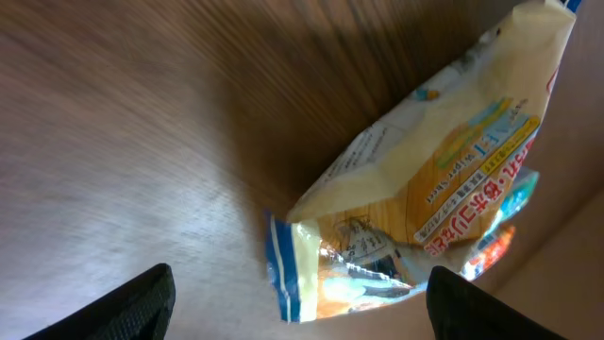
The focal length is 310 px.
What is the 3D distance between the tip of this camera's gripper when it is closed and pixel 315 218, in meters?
0.049

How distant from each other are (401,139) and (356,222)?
1.93 inches

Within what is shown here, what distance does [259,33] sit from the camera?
120 millimetres

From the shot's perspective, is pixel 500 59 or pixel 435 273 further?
pixel 500 59

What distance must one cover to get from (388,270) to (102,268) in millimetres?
131

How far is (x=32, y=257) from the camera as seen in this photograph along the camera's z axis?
0.122 m

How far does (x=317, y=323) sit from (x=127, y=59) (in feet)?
0.885

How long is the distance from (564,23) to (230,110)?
16.6cm

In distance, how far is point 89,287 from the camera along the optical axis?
0.143 metres

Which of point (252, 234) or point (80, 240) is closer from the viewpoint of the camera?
point (80, 240)

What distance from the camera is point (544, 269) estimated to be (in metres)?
0.616

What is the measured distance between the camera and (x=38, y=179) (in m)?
0.108

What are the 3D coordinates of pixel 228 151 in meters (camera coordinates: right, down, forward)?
(-0.033, -0.008, 0.142)

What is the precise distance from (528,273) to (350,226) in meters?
0.686

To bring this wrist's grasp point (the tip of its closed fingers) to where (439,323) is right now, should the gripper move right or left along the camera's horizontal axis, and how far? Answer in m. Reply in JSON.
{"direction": "right", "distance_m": 0.040}

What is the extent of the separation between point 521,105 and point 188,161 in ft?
0.511

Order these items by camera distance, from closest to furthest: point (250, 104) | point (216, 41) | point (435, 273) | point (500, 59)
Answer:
point (435, 273) < point (216, 41) < point (250, 104) < point (500, 59)

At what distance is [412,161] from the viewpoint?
0.150 metres

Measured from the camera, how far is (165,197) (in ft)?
0.452

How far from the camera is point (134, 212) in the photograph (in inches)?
5.26

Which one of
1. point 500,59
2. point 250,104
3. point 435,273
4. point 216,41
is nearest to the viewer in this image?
point 435,273

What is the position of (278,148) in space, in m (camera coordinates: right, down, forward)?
(-0.010, -0.010, 0.155)

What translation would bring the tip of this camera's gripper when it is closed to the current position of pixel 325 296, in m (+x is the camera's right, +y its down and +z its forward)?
(0.013, 0.028, 0.057)

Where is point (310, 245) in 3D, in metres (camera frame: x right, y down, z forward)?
(0.005, 0.035, 0.139)

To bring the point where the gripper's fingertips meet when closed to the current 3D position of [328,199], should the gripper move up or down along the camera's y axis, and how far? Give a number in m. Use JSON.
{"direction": "up", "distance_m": 0.020}

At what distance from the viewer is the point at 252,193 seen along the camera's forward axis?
0.533 feet

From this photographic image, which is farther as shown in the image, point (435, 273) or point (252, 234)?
point (252, 234)
